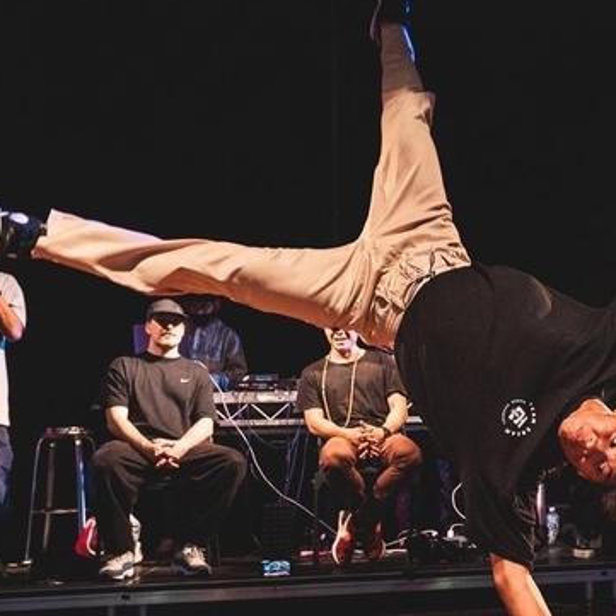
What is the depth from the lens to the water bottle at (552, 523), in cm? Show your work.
Opposite edges: (553, 505), (553, 547)
Physical size across the line of sight: about 26.4 cm
Apparent size = 547 - 505 = 42 px
Focal length: about 900 px
Distance from the camera = focal length * physical size / apparent size = 900 * 26.4 / 42 = 565.7 cm
